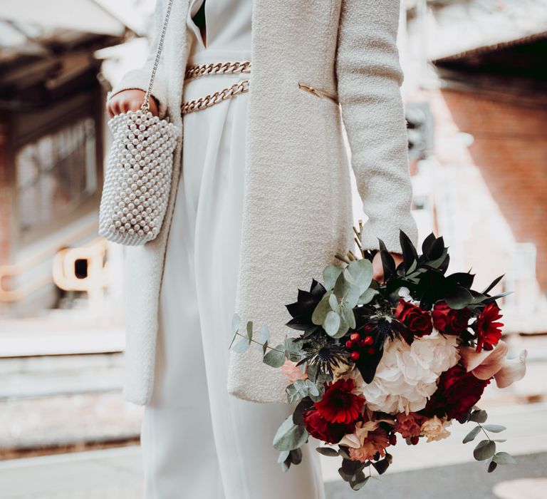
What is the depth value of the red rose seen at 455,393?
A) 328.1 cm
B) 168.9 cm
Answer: B)
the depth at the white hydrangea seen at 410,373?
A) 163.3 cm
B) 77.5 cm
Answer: A)
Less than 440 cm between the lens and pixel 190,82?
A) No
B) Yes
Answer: B)
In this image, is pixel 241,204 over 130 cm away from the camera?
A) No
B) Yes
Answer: B)
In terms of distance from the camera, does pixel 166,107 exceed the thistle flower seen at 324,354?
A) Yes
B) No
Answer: A)
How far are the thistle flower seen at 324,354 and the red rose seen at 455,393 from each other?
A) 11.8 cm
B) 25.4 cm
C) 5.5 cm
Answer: B)
